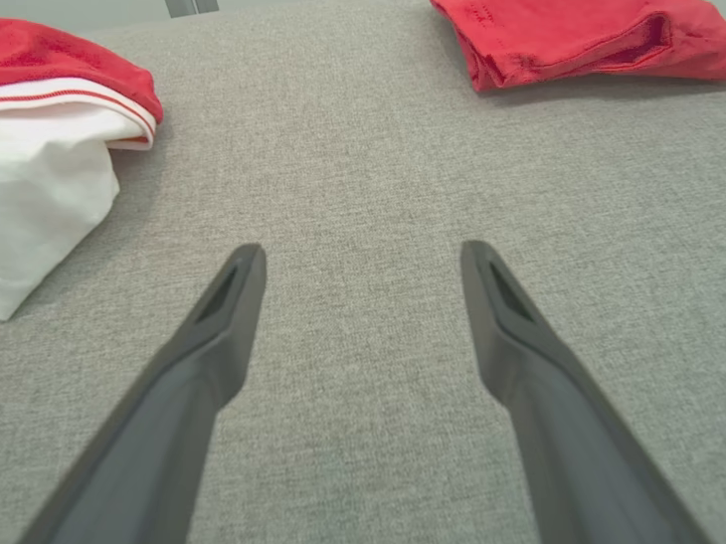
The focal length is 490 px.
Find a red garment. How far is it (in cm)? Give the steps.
Position in the image: (564, 9)
Edges: (447, 17), (713, 6)
Apparent span = √((713 − 447)² + (17 − 6)²) = 266 px
Actual span ≈ 14.2 cm
Depth = focal length × actual span / apparent span = 490 × 14.2 / 266 = 26.2 cm
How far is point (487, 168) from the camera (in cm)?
22.5
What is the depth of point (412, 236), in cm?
20.1
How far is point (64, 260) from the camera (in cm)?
20.5
